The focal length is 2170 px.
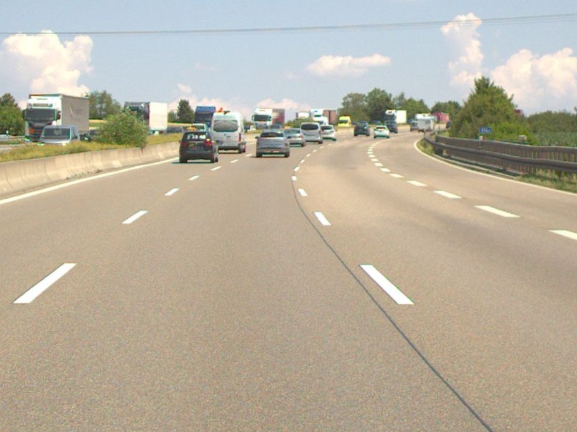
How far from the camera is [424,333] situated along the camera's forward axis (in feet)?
57.3

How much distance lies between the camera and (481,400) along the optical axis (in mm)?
12977

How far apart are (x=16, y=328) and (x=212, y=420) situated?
5626 mm

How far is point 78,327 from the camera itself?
1745 centimetres

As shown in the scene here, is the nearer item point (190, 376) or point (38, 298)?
point (190, 376)

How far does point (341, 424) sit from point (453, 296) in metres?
9.74

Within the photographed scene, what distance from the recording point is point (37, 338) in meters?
16.5

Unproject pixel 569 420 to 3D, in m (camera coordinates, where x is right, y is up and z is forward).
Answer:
(1.56, -1.13, 12.16)

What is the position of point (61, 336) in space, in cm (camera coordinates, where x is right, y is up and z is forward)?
(-175, -93, 1675)

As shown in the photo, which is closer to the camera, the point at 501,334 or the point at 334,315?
the point at 501,334

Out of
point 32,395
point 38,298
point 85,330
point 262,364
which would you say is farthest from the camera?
point 38,298

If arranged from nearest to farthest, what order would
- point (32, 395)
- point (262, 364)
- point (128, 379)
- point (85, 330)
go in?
point (32, 395) → point (128, 379) → point (262, 364) → point (85, 330)

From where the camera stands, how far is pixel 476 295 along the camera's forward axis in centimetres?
2164

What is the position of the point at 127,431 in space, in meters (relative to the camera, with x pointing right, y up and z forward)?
(-0.85, -1.14, 11.50)

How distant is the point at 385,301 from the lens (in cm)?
2053

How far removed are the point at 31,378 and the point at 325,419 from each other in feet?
8.66

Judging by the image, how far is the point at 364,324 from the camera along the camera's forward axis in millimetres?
18167

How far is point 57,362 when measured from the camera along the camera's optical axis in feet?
48.5

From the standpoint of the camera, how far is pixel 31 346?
632 inches

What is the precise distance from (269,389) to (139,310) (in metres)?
5.74

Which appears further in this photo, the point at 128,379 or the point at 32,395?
the point at 128,379

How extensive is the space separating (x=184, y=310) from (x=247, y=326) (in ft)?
5.33

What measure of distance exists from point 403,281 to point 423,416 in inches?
447
